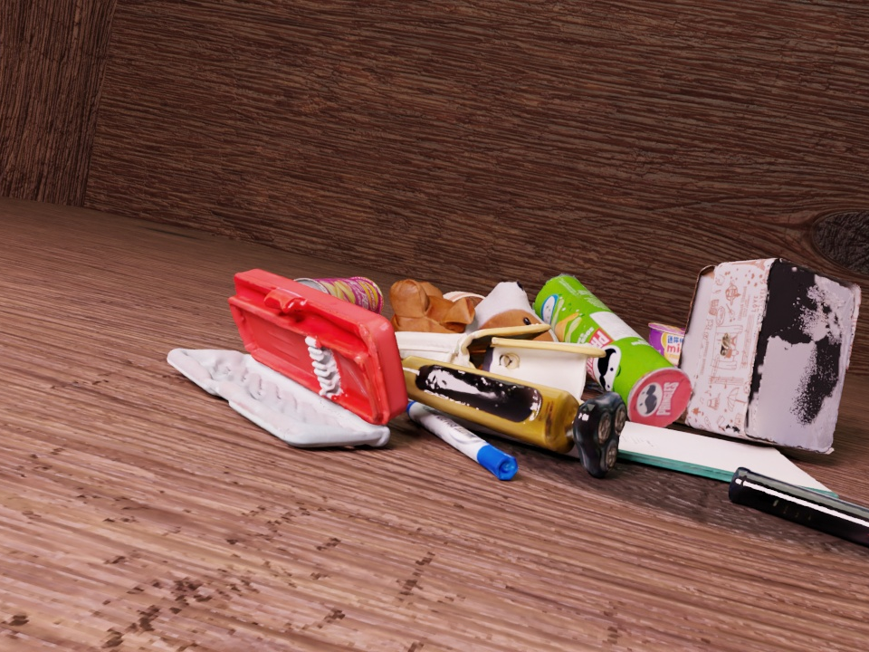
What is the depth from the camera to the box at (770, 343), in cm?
86.6
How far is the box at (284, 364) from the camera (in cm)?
58.0
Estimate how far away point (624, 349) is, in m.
0.862
